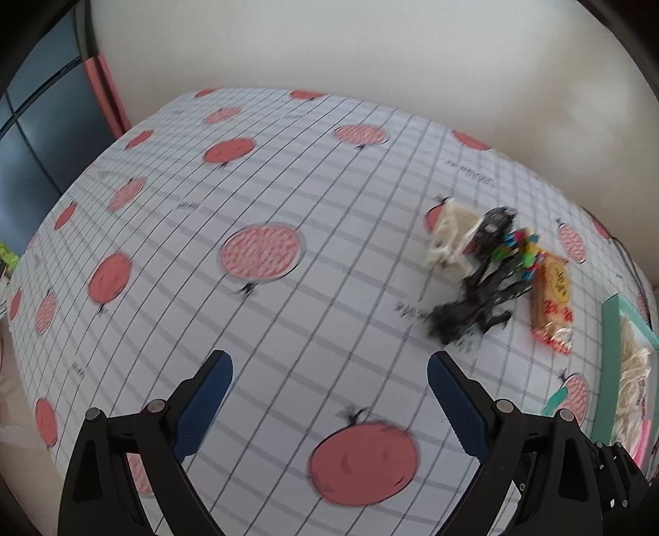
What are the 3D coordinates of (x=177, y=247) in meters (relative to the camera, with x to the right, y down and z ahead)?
(-0.145, -0.035, 0.210)

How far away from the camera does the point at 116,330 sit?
17.0 cm

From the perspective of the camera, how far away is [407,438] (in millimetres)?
139

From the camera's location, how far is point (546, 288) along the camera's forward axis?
6.34 inches

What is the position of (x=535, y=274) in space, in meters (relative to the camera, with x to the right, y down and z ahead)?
(0.194, -0.009, 0.180)

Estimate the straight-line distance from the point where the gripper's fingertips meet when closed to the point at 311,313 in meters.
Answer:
0.053

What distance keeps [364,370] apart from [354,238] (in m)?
0.108

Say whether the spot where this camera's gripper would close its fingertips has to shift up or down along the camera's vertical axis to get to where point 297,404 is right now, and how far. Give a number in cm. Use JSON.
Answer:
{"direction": "down", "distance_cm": 4.4}

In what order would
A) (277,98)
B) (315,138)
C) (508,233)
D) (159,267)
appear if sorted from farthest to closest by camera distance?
(277,98)
(315,138)
(159,267)
(508,233)

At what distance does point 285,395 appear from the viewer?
0.503 ft

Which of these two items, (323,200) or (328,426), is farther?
(323,200)

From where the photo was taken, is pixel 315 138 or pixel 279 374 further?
pixel 315 138

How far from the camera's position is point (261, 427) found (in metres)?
0.143

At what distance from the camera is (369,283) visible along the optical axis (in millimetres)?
191

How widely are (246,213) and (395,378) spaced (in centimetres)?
19.3

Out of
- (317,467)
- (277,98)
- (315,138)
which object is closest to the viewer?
(317,467)

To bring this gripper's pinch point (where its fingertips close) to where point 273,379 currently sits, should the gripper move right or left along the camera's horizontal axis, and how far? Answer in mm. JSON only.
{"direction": "left", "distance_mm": 37}

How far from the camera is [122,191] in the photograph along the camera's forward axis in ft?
0.866

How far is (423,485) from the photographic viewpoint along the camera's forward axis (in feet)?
0.397

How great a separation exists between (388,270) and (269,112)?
33.2 cm

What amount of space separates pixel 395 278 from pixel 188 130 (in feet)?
1.360

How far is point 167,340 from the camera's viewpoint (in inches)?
6.65

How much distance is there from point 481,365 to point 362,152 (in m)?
0.256

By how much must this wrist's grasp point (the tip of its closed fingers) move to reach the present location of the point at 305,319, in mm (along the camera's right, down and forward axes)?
(-16, -10, 48)

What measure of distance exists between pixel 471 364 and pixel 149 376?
24.9 centimetres

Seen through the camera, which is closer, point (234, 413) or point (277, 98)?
point (234, 413)

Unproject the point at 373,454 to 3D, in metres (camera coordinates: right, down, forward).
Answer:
(0.029, 0.110, 0.134)
